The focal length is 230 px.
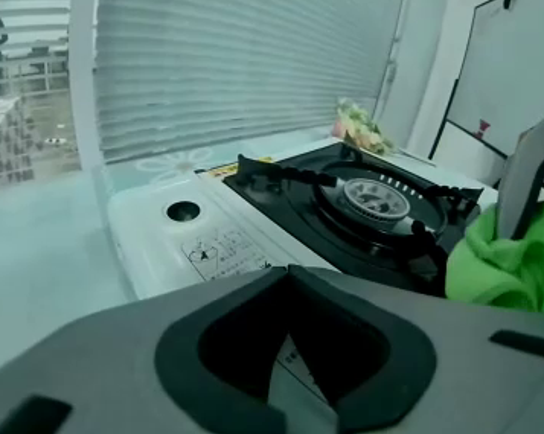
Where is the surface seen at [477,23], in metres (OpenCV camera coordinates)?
(1.428, -1.196, 0.854)

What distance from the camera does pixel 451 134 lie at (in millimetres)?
1375

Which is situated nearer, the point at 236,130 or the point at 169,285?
the point at 169,285

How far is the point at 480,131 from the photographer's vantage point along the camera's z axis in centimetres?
110.2

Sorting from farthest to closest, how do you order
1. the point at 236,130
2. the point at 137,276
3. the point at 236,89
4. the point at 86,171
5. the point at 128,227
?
the point at 236,130, the point at 236,89, the point at 86,171, the point at 128,227, the point at 137,276

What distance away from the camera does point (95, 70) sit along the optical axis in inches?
9.51

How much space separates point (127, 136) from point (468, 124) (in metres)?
1.846

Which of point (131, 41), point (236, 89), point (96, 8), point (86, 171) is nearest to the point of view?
point (96, 8)

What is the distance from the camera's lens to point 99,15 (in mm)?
195

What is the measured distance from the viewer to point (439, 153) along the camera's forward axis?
151.2 centimetres

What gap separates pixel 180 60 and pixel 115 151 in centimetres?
19.5

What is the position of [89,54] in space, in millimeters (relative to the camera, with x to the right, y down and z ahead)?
(-252, -200, 208)

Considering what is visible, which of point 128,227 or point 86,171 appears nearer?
point 128,227

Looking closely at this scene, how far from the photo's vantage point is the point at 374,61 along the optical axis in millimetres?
714

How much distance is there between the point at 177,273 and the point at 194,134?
37.2 cm

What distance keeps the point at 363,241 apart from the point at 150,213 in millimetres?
150

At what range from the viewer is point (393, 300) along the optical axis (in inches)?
3.01

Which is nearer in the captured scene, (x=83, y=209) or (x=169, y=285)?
(x=169, y=285)

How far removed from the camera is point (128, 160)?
1.133ft

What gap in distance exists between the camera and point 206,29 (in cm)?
30.5

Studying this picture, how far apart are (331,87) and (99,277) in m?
0.729

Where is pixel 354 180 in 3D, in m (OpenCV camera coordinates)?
(0.087, -0.036, 0.234)

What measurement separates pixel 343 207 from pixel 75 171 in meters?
0.384
